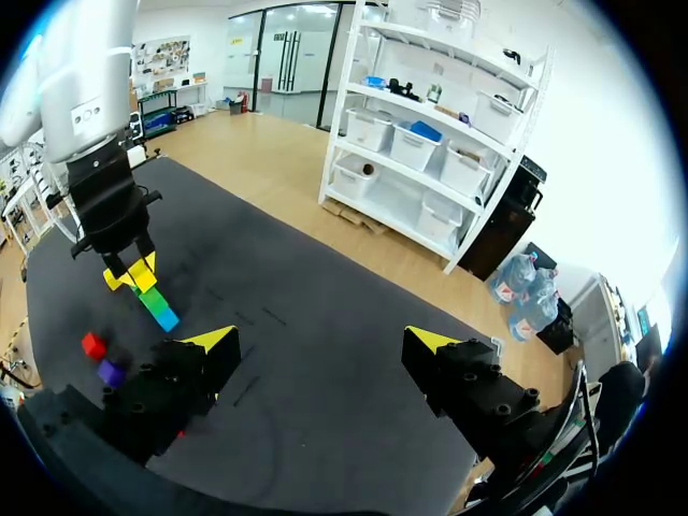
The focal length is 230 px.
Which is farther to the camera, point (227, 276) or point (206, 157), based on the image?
point (206, 157)

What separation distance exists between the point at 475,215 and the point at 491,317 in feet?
2.453

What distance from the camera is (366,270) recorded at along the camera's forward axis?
0.430 meters

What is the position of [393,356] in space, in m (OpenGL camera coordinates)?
(0.102, -0.166, -0.318)

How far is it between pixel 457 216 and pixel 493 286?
662 mm

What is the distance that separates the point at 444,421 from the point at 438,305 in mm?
1179

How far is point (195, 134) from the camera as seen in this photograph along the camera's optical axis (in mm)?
2566

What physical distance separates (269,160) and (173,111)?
2217mm

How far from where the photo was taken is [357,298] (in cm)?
38.4

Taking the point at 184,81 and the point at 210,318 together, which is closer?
the point at 210,318

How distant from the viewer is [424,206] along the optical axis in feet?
4.578

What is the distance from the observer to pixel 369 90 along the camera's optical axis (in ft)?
3.700

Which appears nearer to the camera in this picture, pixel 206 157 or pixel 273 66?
pixel 206 157

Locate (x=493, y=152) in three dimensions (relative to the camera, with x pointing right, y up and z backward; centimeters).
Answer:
(120.8, 71.8, -122.4)

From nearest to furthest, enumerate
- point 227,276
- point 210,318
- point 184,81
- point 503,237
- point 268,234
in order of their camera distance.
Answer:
point 210,318 → point 227,276 → point 268,234 → point 503,237 → point 184,81

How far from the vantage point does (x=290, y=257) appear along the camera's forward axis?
1.384 ft

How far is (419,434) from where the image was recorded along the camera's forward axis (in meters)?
0.227

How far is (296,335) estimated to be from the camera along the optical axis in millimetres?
318

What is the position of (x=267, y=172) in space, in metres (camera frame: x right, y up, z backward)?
(-0.597, 0.751, -2.059)

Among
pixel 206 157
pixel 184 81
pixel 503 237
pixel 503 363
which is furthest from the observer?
pixel 184 81

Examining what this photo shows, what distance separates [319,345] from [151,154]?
10.484 ft

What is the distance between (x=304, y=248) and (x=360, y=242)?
117.3 centimetres

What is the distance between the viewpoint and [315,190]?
195.4 centimetres
